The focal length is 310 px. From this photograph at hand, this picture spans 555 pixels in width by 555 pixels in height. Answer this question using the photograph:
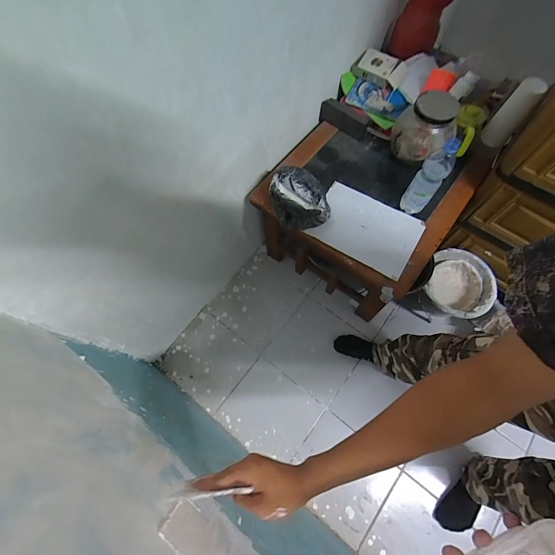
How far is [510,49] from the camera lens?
2.615 feet

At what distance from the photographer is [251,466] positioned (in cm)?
39.0

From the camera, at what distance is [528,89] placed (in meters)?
0.81

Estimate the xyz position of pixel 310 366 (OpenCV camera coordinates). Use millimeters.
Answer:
(112, 305, 1061)

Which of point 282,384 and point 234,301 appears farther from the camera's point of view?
point 234,301

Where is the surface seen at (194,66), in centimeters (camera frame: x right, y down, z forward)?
(-13.8, -35.0, 51.3)

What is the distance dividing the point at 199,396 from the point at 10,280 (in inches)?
26.86

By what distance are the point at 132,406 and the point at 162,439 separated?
88 mm

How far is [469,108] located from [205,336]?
1084mm

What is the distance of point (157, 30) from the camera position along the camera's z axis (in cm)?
43.5

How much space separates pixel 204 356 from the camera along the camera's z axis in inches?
42.06

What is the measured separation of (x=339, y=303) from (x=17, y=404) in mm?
928

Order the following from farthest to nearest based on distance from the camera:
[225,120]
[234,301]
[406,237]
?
[234,301]
[406,237]
[225,120]

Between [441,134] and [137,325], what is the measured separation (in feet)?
3.14

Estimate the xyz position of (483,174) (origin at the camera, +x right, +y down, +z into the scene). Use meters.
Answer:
(0.628, -0.313, 0.944)

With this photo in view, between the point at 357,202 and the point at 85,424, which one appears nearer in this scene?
the point at 85,424

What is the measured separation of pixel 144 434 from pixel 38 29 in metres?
0.57

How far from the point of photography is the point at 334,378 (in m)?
1.04

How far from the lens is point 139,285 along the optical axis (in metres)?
0.75

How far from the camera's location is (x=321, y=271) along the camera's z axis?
1.03 meters

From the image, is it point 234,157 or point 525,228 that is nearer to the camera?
point 234,157

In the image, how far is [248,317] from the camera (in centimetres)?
112.1

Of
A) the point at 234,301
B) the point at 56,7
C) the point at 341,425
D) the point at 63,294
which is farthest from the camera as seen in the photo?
the point at 234,301
